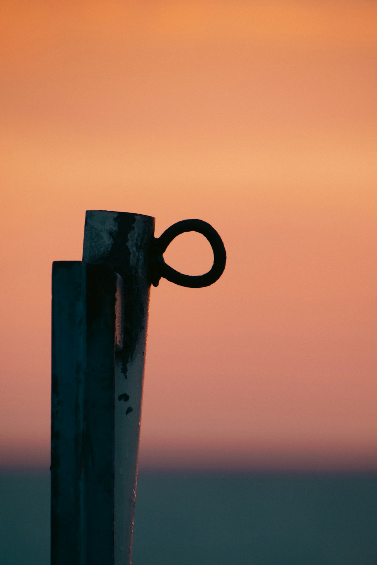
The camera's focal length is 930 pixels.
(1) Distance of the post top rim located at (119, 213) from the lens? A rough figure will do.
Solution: 775 millimeters
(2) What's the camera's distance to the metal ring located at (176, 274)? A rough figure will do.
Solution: 802 millimeters
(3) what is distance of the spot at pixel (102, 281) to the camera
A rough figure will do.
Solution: 692 millimeters
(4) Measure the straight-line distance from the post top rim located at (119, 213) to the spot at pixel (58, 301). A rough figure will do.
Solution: 120 millimeters
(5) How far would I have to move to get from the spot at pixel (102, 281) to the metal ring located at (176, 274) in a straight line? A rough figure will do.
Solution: 122 millimeters
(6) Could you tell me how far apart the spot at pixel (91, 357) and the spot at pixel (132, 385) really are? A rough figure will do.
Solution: 95 millimeters
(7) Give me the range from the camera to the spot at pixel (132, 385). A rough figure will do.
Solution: 771 millimeters
